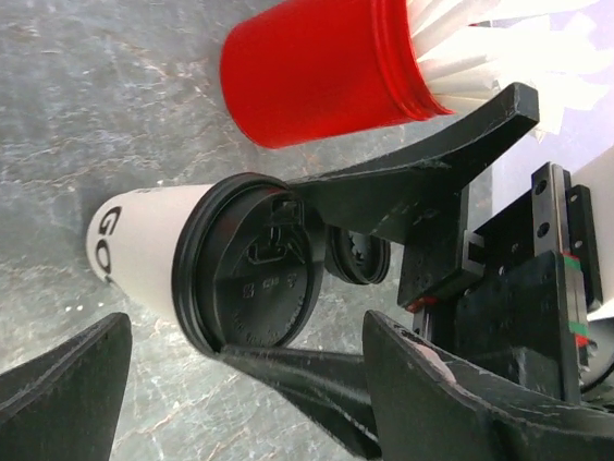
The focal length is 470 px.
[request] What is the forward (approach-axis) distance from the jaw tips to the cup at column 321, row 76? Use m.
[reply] Around 0.204 m
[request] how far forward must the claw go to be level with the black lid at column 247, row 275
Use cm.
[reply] Around 4.6 cm
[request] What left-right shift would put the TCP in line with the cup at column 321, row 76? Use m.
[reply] Right 0.049 m
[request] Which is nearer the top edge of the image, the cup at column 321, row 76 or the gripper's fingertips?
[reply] The cup at column 321, row 76
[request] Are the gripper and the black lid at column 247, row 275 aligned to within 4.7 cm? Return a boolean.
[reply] True
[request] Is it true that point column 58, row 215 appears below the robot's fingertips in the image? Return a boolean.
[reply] False
